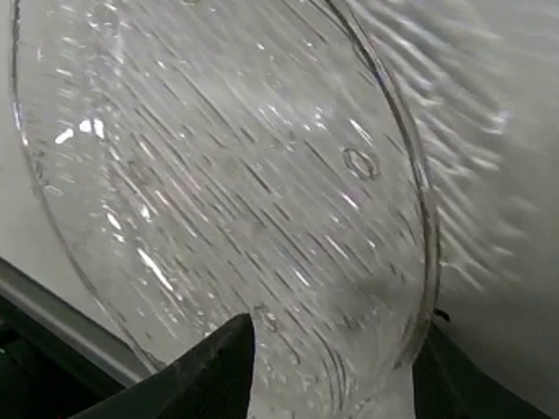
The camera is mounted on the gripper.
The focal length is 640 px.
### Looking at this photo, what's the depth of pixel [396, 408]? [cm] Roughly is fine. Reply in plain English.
The distance between the lens and pixel [396, 408] is 16 cm.

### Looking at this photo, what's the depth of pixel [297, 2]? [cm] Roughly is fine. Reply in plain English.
The distance between the lens and pixel [297, 2] is 14 cm.

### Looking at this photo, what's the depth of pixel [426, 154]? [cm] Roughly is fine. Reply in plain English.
The distance between the lens and pixel [426, 154] is 13 cm.

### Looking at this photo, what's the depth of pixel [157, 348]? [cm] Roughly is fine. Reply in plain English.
The distance between the lens and pixel [157, 348] is 24 cm.

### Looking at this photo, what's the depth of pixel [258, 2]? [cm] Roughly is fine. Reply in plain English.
The distance between the lens and pixel [258, 2] is 15 cm.

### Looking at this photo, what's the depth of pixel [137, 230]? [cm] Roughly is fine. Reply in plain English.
The distance between the lens and pixel [137, 230] is 22 cm.

